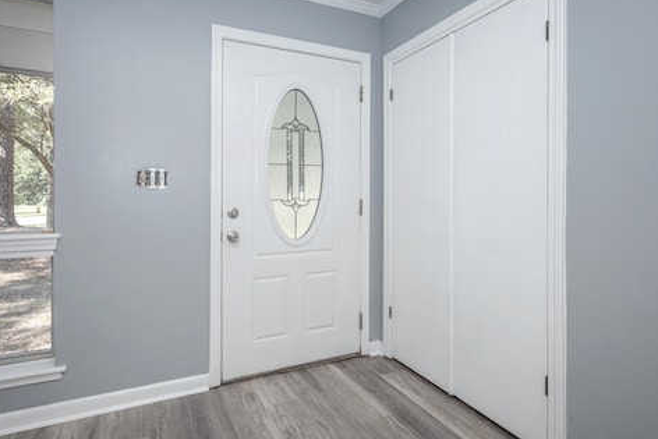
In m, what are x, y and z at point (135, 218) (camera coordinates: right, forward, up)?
(-1.10, 2.02, 0.01)

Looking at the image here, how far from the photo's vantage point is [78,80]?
1.85 m

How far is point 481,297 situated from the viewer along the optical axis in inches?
79.6

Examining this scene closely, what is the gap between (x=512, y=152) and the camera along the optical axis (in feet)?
5.99

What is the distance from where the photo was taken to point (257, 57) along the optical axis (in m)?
2.31

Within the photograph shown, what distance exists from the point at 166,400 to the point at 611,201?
2.40 meters

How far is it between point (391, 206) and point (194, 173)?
137cm

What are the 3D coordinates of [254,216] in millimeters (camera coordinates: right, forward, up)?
(-492, 2357, 21)

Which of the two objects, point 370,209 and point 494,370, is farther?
point 370,209

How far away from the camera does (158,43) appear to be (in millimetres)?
2035

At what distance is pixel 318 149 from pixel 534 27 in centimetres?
137

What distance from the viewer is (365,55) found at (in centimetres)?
266

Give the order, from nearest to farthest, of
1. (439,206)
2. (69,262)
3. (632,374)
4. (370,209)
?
(632,374)
(69,262)
(439,206)
(370,209)

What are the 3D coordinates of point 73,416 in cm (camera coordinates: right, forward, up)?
(-137, 189, -104)

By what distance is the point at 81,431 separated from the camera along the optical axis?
5.92 ft

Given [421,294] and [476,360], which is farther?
[421,294]

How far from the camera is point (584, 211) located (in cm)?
154

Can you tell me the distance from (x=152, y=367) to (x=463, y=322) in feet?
5.92

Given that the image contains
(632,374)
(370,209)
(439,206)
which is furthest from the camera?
(370,209)

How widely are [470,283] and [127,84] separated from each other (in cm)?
220

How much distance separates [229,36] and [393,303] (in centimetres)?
210

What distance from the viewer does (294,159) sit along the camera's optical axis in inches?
97.8

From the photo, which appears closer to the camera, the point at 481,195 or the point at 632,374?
the point at 632,374
